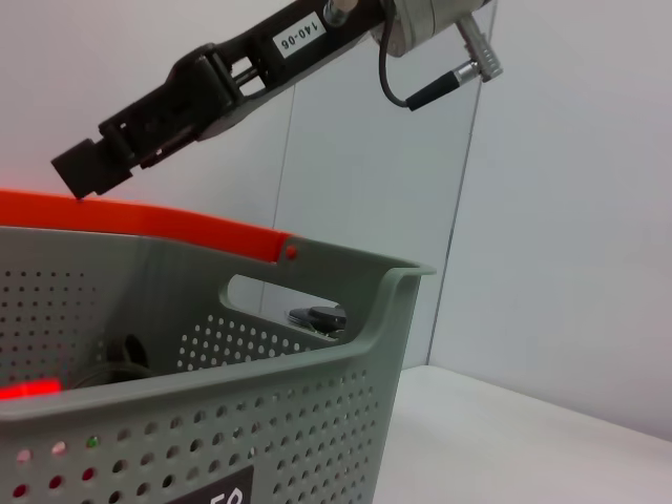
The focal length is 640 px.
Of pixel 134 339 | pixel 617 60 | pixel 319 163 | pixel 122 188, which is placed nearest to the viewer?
pixel 134 339

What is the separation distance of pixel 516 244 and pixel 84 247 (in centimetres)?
61.8

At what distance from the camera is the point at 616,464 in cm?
67.4

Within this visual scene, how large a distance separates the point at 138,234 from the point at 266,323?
12.2cm

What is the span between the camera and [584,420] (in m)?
0.811

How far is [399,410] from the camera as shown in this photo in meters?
0.725

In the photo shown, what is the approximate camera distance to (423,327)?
93.3 centimetres

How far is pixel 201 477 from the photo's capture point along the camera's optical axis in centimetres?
23.1

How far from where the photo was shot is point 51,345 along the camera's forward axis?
0.447m

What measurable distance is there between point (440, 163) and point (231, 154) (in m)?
0.387

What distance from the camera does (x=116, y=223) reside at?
1.544 ft

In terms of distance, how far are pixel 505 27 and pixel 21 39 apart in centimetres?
68.5

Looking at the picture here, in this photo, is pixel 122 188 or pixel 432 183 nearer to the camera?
pixel 122 188

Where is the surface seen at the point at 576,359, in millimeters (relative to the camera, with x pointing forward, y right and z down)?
(856, 329, 138)

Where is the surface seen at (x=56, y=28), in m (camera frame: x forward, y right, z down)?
(0.421, -0.178, -0.148)

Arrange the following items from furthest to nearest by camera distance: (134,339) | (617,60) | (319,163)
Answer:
(617,60), (319,163), (134,339)

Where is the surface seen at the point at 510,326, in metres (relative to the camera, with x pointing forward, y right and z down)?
(0.900, 0.254, 0.098)

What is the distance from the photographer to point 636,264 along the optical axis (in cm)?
81.7

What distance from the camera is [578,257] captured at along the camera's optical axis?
85.3cm

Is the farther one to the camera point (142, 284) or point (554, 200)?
point (554, 200)

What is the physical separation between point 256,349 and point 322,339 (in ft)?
0.189

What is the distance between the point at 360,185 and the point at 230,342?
31.5 centimetres

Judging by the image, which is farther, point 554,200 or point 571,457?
point 554,200
